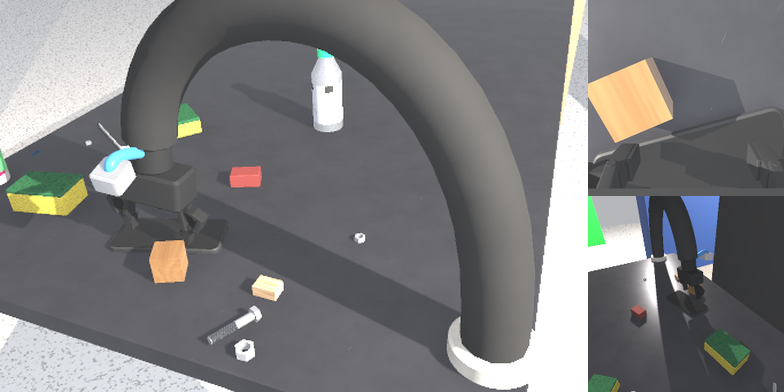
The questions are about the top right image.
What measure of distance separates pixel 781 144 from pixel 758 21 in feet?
0.325

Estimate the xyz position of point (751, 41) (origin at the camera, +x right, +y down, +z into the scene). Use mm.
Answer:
(49, -42, 139)

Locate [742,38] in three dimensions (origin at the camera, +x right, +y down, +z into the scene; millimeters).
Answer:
(42, -44, 138)

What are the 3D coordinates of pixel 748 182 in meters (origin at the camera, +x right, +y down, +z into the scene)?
(0.053, 0.072, 0.160)

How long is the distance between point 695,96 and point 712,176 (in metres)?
0.068

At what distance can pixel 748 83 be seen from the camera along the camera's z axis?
0.147 m

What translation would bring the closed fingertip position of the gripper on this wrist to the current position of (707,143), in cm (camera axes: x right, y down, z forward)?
(1.2, -0.1, 2.1)

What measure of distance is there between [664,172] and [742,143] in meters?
0.067

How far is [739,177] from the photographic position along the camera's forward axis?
15.8cm

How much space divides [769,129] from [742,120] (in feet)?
0.081

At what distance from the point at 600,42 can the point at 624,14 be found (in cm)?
2.5

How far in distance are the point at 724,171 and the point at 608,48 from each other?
13.0 cm

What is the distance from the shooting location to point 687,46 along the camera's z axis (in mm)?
137

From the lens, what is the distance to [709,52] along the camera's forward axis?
0.139 metres

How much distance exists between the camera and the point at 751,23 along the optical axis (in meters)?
0.136

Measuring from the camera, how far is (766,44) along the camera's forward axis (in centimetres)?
14.0

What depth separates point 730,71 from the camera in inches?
5.66

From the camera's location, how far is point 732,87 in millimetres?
147

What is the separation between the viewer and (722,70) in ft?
0.470
